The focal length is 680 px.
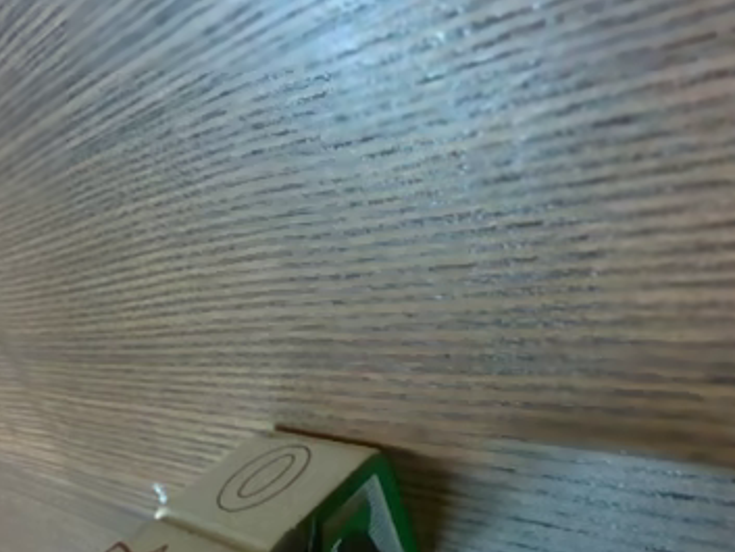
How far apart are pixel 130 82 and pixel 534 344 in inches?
3.30

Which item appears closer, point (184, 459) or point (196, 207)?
point (196, 207)

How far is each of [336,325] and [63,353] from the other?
0.371ft

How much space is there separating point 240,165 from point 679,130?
6.7cm

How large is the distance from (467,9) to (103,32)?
7.3 centimetres

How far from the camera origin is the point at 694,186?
0.234ft

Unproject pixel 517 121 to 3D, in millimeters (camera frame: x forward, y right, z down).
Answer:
(80, 17, -18)

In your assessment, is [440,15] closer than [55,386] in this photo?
Yes

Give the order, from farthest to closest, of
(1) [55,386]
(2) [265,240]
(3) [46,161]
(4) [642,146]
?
(1) [55,386] > (3) [46,161] > (2) [265,240] > (4) [642,146]

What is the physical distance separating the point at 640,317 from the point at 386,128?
0.130 ft

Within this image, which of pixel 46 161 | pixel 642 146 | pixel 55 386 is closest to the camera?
pixel 642 146

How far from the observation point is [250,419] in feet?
0.462

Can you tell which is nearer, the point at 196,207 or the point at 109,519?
the point at 196,207

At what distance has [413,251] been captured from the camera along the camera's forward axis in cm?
9.7

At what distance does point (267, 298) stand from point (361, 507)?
0.040 metres

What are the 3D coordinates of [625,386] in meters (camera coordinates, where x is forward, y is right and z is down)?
(0.084, 0.032, 0.014)

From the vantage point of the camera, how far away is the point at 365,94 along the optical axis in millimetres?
91

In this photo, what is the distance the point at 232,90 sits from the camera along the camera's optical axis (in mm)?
106

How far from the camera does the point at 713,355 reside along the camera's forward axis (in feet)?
0.252

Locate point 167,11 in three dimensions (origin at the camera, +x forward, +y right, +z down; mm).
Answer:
(108, -32, -42)

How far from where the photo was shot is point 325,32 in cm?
9.1

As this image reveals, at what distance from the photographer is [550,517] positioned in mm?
100

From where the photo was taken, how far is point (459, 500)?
111 millimetres
